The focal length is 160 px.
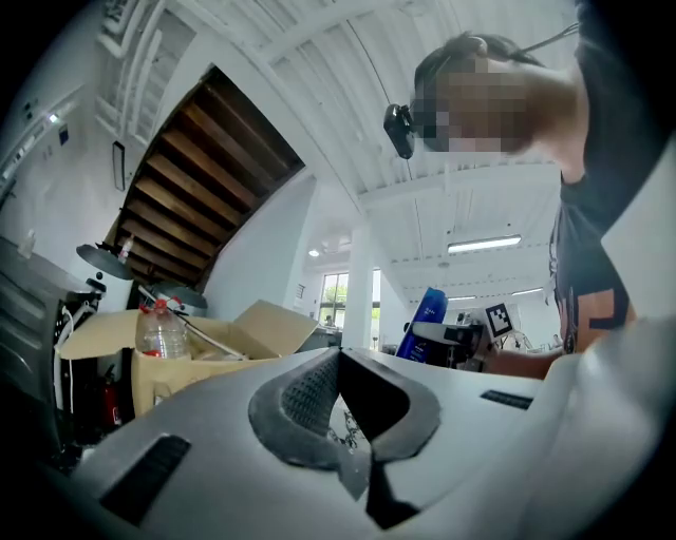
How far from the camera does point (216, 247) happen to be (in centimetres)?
173.9

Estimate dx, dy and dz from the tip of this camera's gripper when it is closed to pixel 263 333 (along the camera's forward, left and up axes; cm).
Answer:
(68.3, 41.6, -30.2)

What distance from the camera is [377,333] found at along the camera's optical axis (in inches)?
203.60

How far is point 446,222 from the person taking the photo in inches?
72.82

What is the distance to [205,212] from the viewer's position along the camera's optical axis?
143.2 centimetres

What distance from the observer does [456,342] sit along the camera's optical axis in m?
0.21

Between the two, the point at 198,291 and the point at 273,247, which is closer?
the point at 273,247

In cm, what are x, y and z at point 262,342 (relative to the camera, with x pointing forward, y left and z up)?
(74.2, 39.2, -38.1)

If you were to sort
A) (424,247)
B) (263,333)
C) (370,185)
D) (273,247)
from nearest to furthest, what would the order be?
(263,333) → (273,247) → (370,185) → (424,247)

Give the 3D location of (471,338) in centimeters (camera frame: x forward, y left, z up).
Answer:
(20.5, -22.0, -11.4)

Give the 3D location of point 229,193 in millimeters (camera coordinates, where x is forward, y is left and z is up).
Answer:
(1371, 1116, 783)

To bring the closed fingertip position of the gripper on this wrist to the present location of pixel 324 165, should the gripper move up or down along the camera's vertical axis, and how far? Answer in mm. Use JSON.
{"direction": "up", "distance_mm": 1029}

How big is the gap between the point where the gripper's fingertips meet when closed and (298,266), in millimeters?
1078

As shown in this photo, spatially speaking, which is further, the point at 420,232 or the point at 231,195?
the point at 420,232

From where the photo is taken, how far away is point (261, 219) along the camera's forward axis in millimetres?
1764

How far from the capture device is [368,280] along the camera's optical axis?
5.783ft

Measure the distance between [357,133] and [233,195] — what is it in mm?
1365

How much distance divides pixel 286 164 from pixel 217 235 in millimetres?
1135

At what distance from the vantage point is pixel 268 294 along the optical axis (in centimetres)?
109.4

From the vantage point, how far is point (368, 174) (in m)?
1.63

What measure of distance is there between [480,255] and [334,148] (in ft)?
10.70

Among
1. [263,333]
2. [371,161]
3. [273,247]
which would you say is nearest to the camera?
[263,333]

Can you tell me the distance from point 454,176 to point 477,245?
1138 millimetres

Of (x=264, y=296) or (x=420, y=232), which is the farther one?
(x=420, y=232)

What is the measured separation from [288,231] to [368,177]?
1.12m

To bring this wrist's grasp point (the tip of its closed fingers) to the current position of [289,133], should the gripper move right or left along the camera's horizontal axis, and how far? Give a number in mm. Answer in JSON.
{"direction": "left", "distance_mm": 406}

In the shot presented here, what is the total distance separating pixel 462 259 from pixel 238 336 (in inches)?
144.92
